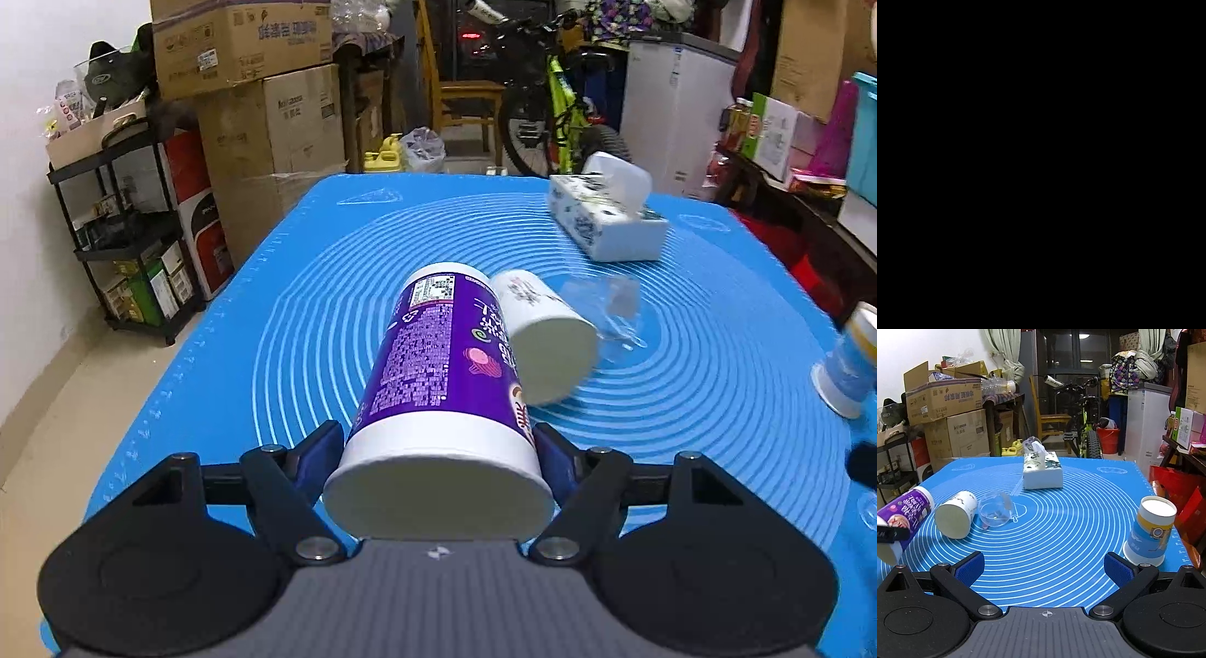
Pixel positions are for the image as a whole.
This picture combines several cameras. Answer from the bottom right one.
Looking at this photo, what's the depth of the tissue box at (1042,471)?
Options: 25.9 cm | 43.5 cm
43.5 cm
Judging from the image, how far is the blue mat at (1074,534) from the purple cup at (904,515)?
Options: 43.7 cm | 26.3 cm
26.3 cm
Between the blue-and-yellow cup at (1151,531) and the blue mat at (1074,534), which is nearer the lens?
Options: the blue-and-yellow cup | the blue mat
the blue-and-yellow cup
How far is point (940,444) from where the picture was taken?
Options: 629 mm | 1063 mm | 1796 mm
1063 mm
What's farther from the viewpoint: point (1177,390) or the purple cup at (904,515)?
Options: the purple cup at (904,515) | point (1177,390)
point (1177,390)
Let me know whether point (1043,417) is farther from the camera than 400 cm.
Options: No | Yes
No
